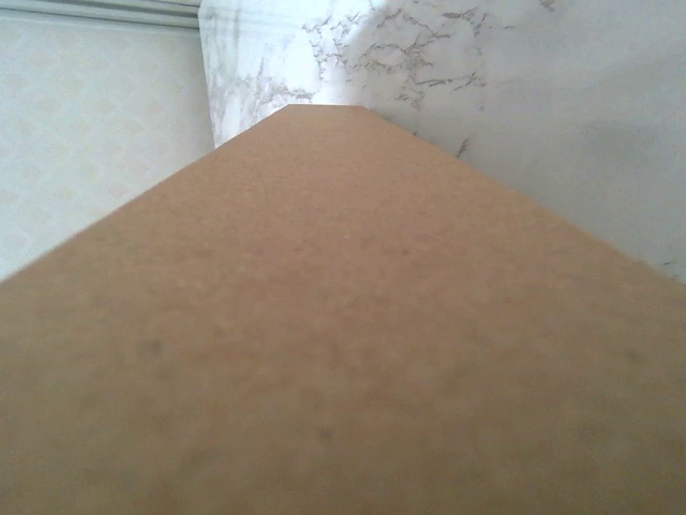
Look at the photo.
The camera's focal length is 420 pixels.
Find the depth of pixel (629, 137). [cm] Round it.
13 centimetres.
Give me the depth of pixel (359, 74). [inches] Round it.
11 inches.
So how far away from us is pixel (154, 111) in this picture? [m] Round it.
0.71 metres.
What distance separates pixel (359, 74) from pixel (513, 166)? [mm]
139 millimetres.
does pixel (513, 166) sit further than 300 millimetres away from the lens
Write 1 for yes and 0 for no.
0
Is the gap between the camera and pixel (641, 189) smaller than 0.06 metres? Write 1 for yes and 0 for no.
0
